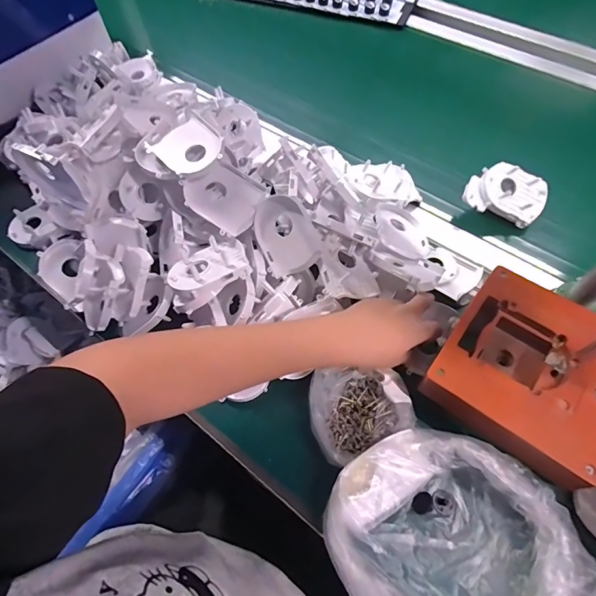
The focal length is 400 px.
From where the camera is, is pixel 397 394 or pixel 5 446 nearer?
pixel 5 446

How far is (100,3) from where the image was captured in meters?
1.10

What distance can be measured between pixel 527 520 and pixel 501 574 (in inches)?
1.96

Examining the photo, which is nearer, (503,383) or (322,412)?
(503,383)

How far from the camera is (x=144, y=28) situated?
48.84 inches

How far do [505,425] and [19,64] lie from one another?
0.77m

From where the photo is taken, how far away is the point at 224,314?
1.332 ft

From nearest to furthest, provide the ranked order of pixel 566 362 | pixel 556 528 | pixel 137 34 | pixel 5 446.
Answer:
pixel 5 446, pixel 556 528, pixel 566 362, pixel 137 34

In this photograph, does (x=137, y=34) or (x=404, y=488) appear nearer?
(x=404, y=488)

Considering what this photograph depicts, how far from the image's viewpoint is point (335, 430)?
1.265 feet

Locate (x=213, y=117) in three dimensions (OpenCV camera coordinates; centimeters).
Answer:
(-11.4, -24.4, 53.3)

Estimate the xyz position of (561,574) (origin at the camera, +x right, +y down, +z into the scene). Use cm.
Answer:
(20.6, 21.6, 30.9)

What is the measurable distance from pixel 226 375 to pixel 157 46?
4.521ft

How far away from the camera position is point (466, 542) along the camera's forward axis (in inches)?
13.66

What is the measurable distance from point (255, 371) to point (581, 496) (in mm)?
310

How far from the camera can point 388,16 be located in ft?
2.44

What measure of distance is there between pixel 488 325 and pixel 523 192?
0.22m

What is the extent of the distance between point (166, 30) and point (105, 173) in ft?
3.47

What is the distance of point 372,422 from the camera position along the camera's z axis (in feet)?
1.27

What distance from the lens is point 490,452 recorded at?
1.126 feet

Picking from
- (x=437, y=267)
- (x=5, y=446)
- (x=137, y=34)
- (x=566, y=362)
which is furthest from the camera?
(x=137, y=34)

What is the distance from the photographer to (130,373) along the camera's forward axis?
29.1cm

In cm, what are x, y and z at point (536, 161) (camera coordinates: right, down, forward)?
(73.9, -42.4, 122.8)
